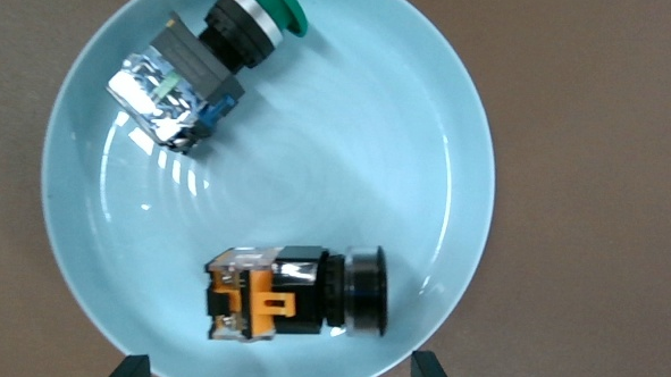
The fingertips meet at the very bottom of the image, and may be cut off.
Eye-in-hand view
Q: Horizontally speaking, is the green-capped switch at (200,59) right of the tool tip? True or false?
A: False
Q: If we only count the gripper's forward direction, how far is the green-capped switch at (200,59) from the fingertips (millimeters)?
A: 17 mm
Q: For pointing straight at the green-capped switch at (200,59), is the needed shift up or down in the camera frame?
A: Up
